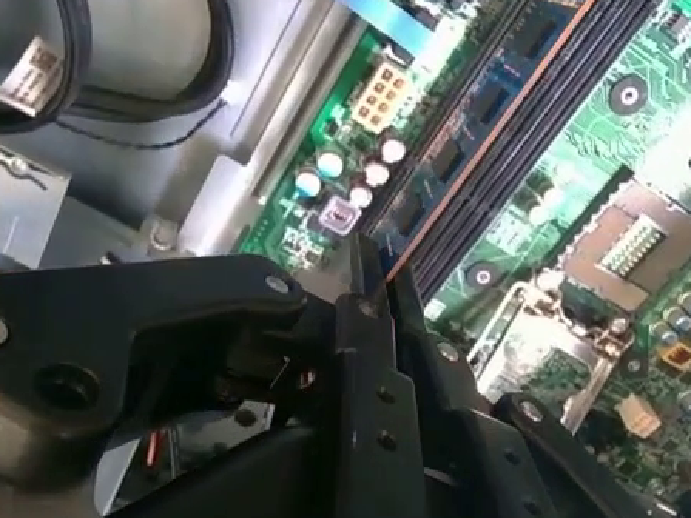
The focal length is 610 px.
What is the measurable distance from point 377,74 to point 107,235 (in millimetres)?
106

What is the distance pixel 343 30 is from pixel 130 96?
7.2 cm

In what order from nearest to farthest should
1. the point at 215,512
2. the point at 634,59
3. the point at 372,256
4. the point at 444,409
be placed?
1. the point at 215,512
2. the point at 444,409
3. the point at 372,256
4. the point at 634,59

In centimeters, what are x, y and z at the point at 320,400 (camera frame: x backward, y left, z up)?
(-9.8, 0.4, -2.3)

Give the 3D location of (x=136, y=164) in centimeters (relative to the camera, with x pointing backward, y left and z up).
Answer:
(-22.0, 7.4, 3.4)

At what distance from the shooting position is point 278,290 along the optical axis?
4.29 inches

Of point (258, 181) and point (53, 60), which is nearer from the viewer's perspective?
point (53, 60)

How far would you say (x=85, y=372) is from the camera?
0.231 ft

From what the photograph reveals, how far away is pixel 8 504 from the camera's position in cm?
6.2

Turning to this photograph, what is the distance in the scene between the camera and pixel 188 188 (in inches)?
8.80

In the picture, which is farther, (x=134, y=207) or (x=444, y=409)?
(x=134, y=207)

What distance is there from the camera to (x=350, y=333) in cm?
10.8

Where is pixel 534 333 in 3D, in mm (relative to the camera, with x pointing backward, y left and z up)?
(-224, -70, -28)

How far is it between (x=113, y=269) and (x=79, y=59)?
0.12 meters

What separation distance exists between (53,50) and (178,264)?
12.8 centimetres

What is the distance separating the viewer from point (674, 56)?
188mm

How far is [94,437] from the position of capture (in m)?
0.07

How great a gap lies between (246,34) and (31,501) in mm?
169

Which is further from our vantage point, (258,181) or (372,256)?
(258,181)

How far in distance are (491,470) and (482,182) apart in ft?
0.43

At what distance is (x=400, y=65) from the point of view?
0.18 metres

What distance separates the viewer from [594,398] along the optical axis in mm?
246

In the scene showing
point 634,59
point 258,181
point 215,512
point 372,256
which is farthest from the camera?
point 258,181
